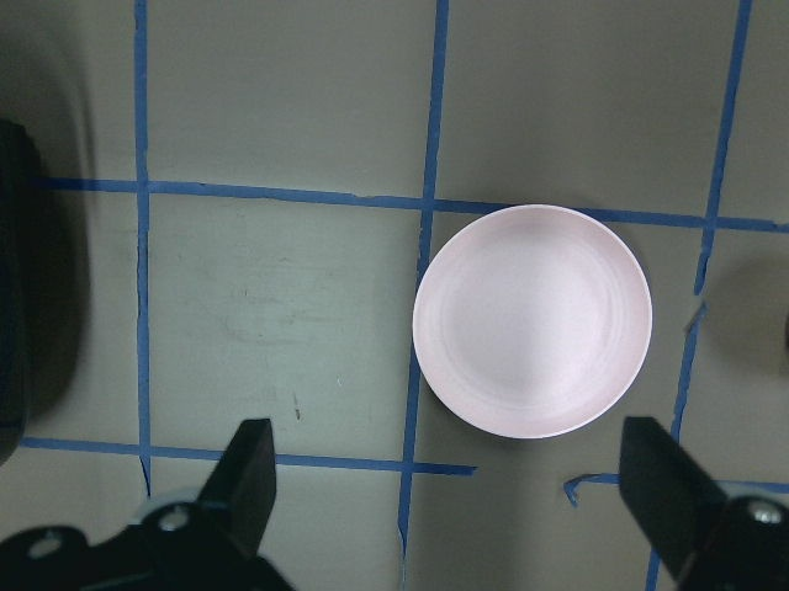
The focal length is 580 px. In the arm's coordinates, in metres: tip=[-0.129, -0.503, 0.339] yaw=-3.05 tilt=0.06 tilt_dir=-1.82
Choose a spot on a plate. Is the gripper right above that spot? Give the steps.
Plate: pixel (530, 320)
Spot straight below the gripper: (419, 284)
Offset right in the image ≈ 0.096 m
Offset up in the image ≈ -0.036 m
Image right, in the arm's axes = (cos(yaw), sin(yaw)) = (cos(-3.05), sin(-3.05)) = (-0.996, -0.091)
Image up, in the arm's axes = (-sin(yaw), cos(yaw)) = (0.091, -0.996)
Move = offset right × image right + offset up × image up = 0.096 × (-0.996, -0.091) + (-0.036) × (0.091, -0.996) = (-0.099, 0.027) m
New position = tip + move = (-0.129, -0.503) + (-0.099, 0.027) = (-0.228, -0.476) m
Length of the move = √((-0.099)² + 0.027²) = 0.103 m
Lined up (within 0.02 m)? 0.103 ≥ 0.02, so no
